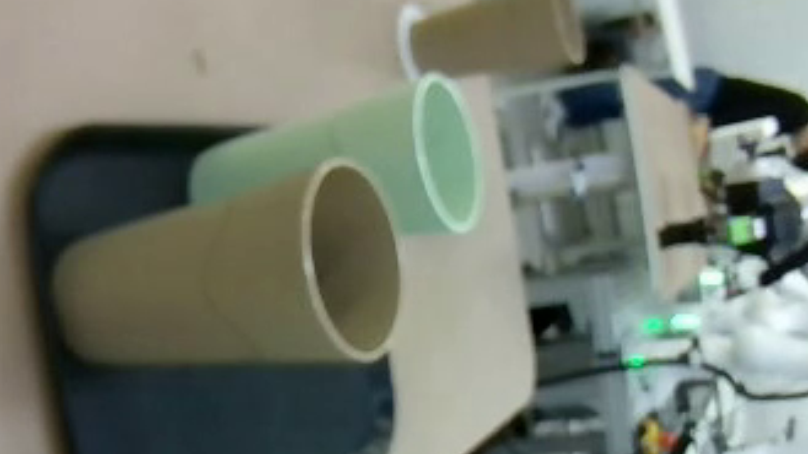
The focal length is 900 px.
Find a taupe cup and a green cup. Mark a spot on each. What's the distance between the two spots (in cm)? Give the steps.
Taupe cup: pixel (283, 271), depth ≈ 34.8 cm
Green cup: pixel (408, 136), depth ≈ 44.8 cm
Difference across the image ≈ 9.6 cm
Depth difference = 44.8 − 34.8 = 10.0 cm
Distance = √(difference across the image² + depth difference²) = √(9.6² + 10.0²) = 13.9 cm
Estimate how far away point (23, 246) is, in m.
0.424
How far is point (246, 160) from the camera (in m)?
0.513
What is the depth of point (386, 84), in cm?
79.3
